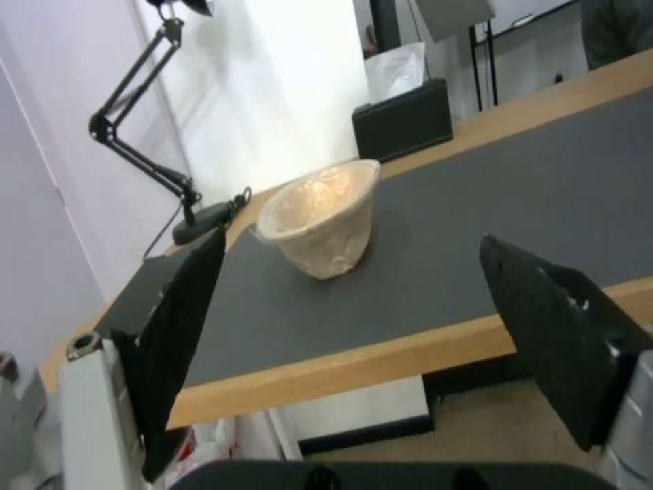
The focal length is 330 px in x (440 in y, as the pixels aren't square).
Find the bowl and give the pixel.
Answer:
(324, 218)

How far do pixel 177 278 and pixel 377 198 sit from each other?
0.474 metres

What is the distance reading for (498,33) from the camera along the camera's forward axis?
241.9 cm

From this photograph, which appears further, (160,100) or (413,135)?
(160,100)

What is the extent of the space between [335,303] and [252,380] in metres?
0.102

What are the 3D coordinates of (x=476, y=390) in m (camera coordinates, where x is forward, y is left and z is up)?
(1.214, -0.554, -0.396)

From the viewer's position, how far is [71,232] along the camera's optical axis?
3.300 ft

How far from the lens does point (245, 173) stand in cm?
92.3

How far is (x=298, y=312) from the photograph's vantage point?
363 mm

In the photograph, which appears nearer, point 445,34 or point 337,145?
point 337,145

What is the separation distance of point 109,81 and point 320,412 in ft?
3.331

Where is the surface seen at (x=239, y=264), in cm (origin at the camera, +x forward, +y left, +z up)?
(53.3, 13.9, -2.1)

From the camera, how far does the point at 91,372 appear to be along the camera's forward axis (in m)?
0.070

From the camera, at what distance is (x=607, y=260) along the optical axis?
261 millimetres

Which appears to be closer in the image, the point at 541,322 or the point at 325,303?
the point at 541,322

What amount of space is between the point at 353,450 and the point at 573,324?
1.250 m

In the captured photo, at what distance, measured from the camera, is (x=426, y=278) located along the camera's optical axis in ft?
1.078

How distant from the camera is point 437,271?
331 millimetres
